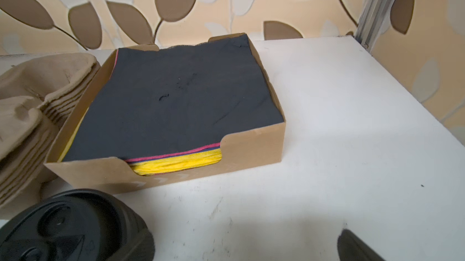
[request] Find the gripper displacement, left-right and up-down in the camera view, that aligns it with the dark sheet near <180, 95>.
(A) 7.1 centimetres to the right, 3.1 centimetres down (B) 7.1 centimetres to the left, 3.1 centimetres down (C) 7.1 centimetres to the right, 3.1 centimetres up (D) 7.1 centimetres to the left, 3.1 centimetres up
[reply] (D)
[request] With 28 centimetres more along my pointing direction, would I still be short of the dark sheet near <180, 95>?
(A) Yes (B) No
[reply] (B)
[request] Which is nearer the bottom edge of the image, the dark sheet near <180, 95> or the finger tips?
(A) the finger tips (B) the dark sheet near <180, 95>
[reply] (A)
